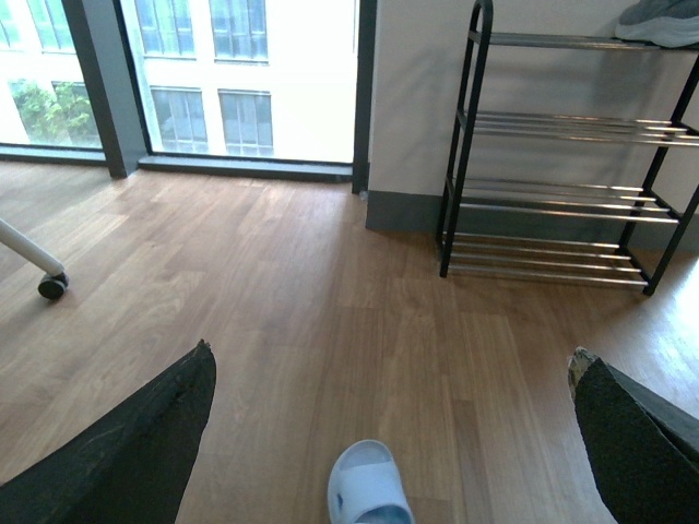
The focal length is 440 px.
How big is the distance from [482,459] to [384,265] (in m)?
0.543

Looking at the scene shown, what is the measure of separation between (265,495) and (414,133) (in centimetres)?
89.4

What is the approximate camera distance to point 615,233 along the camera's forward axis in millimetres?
1210

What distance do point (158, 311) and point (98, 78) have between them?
40.33 inches

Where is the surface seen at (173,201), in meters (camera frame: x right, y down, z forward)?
(-0.572, -0.218, 1.412)

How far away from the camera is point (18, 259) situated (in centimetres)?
108.5

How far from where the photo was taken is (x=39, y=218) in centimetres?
128.4

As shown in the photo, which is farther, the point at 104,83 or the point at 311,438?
the point at 104,83

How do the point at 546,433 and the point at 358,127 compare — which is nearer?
the point at 546,433

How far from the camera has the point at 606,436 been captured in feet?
0.277

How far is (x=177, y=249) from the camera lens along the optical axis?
3.736 feet

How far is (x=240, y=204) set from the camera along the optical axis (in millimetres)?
1393

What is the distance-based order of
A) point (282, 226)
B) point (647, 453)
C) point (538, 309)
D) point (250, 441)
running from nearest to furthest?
1. point (647, 453)
2. point (250, 441)
3. point (538, 309)
4. point (282, 226)

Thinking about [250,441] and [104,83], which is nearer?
[250,441]

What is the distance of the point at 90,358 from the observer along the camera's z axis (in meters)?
0.782

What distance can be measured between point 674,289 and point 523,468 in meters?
0.673

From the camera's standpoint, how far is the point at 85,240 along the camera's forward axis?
117.4 centimetres

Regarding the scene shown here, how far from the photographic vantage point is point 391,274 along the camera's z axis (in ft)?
3.440

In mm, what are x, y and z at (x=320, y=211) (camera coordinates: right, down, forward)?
(-89, -178, 1360)

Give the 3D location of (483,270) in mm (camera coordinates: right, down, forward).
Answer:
(329, 4, 1069)

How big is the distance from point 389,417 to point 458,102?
764 mm

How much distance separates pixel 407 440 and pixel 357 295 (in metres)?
0.376

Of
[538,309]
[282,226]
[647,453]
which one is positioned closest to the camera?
[647,453]
